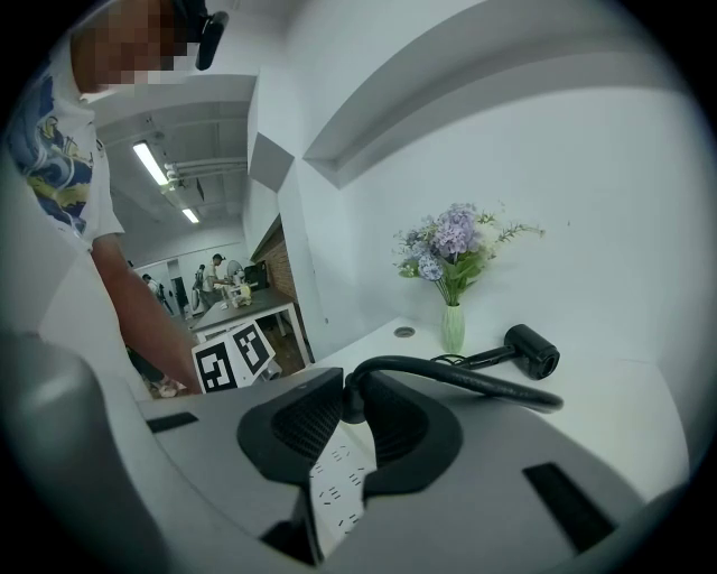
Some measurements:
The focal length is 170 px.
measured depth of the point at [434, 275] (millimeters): 278
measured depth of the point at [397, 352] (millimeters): 433
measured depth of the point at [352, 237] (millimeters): 754
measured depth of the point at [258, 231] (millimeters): 2118
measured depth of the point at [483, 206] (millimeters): 333
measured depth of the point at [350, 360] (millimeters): 436
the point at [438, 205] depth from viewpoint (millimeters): 421
